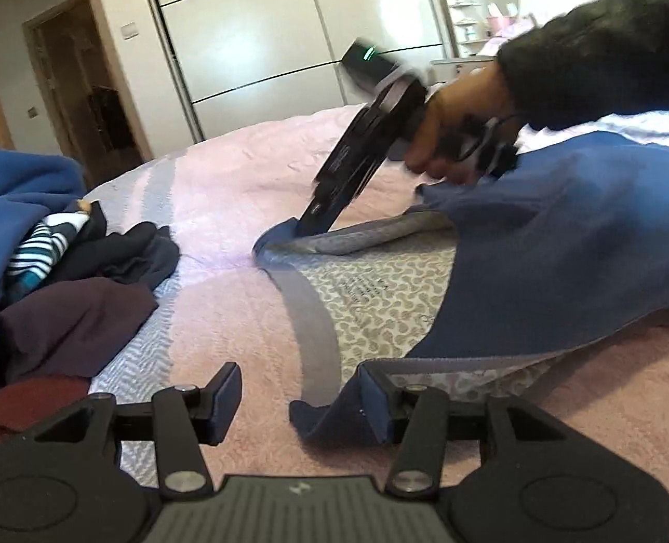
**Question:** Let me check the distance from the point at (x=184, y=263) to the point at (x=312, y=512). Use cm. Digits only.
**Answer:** 37.2

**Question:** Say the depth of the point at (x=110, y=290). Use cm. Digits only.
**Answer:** 28.4

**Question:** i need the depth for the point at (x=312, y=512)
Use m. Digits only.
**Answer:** 0.053

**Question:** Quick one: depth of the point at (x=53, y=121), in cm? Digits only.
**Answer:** 190.4

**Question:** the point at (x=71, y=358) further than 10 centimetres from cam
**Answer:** Yep.

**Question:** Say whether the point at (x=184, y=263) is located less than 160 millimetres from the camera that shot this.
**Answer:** Nope.

